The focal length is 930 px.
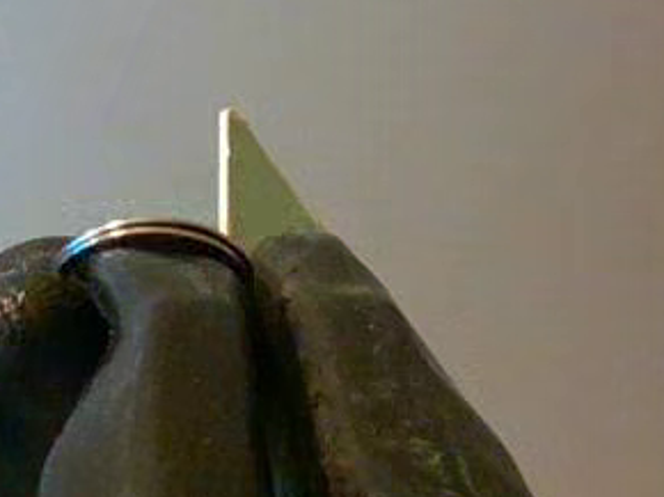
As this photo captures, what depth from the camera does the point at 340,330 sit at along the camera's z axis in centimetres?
7.3

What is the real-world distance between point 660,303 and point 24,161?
0.396 metres

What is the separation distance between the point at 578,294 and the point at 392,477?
0.551 metres

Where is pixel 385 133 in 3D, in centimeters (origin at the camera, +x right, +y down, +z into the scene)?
(2.9, -6.7, 55.3)

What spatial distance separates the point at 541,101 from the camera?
1.945 ft

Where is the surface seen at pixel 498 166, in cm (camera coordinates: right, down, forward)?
(9.6, -5.0, 57.9)

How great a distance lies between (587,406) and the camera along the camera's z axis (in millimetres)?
592

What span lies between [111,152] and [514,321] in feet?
0.847

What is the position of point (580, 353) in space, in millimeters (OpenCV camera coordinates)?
(145, 63, 592)

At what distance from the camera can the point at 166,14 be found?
0.506 m

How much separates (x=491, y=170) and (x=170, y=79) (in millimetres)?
201

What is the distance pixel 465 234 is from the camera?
0.568m

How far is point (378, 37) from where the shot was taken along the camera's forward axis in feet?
1.817

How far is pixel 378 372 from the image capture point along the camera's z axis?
6.9 centimetres

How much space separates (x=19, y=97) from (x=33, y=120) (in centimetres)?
1.4

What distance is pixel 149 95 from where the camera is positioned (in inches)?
19.75

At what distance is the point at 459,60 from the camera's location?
57.3 centimetres
